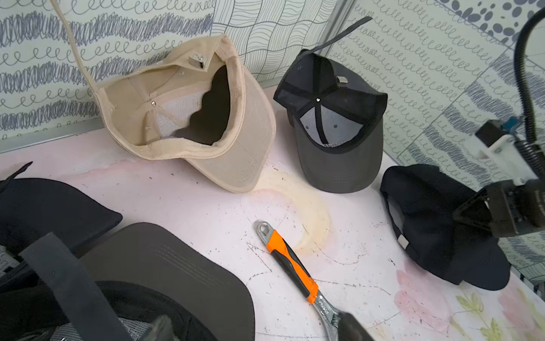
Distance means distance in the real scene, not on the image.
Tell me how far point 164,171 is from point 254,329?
0.783ft

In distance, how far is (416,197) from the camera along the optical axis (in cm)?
48.0

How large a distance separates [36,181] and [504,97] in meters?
0.80

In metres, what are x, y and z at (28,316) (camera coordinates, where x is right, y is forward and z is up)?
(-0.175, 0.164, -0.098)

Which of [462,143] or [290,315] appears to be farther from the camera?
[462,143]

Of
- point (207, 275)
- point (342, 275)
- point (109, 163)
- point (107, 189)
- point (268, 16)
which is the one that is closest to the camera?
point (207, 275)

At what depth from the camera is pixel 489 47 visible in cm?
54.0

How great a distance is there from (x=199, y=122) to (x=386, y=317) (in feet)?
1.33

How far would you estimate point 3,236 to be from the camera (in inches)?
8.91

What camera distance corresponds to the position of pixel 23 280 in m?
0.17

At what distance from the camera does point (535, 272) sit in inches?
23.67

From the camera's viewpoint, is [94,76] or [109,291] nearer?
[109,291]

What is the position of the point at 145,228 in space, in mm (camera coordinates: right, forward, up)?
(-141, 267, -60)

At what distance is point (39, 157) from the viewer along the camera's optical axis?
31.1cm

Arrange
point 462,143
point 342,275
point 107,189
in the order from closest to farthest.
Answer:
point 107,189, point 342,275, point 462,143

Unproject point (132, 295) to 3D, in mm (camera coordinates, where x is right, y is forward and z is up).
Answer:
(-130, 221, -109)

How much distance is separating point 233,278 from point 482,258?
39.9 cm

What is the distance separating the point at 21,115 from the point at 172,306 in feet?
1.04

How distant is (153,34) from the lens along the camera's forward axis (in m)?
0.38

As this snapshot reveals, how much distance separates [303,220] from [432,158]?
44.0 cm

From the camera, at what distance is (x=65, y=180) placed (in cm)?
30.6

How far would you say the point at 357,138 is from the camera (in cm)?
51.9

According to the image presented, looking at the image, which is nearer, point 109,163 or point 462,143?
point 109,163
